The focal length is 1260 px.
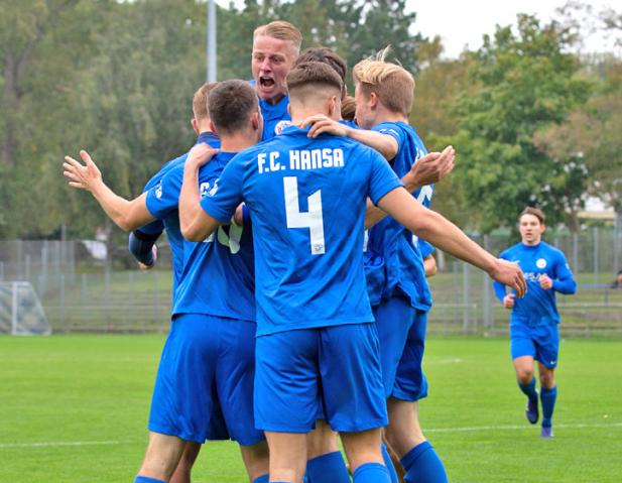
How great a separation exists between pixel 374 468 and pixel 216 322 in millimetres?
1000

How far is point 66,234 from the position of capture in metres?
61.6

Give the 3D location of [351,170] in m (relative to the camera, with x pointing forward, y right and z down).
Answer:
(5.35, 0.17, -0.30)

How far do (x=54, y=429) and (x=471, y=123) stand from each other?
35.4 m

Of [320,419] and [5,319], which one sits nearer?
[320,419]

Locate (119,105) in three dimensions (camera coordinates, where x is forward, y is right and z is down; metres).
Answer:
(50.75, -7.71, -5.48)

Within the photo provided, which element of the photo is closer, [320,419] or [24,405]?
[320,419]

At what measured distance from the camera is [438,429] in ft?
40.3

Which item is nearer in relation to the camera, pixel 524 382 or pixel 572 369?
pixel 524 382

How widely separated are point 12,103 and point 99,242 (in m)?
9.71

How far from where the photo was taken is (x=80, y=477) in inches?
367

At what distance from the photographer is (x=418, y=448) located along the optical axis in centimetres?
639

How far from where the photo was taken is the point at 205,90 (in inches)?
237

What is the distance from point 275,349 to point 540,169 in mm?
41277

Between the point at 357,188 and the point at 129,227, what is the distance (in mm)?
1301

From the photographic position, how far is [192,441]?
5691 millimetres

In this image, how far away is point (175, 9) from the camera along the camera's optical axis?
180 ft

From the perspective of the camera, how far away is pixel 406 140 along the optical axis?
6254 mm

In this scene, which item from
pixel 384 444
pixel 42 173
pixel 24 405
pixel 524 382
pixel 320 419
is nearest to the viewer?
pixel 320 419

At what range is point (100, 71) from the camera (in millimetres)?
50375

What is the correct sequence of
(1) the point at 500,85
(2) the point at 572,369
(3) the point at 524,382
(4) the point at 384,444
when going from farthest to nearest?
(1) the point at 500,85 → (2) the point at 572,369 → (3) the point at 524,382 → (4) the point at 384,444

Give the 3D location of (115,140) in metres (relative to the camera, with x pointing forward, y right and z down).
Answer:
(50.47, -7.83, -4.04)

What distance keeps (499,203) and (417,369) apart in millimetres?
40153
